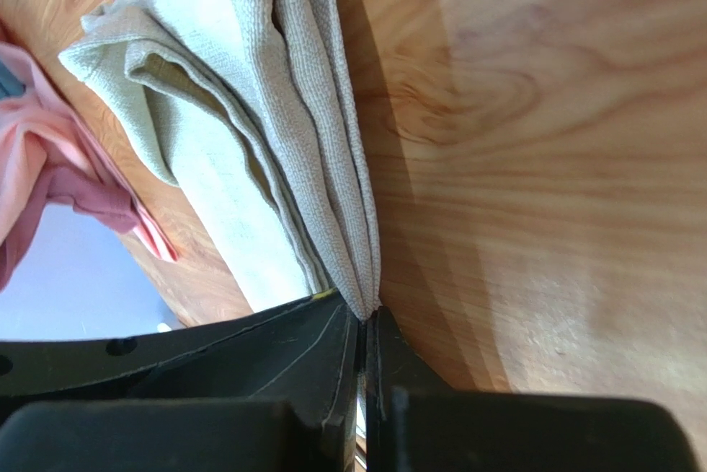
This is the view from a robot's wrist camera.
Query: If the gripper were to line up with the cloth located at x=276, y=69, would it shift left or right?
Result: Left.
Query: How much does the wrist need to advance for the fingertips to be even with the cloth located at x=276, y=69? No need to be exact. Say it as you would aloud.
Result: Three centimetres.
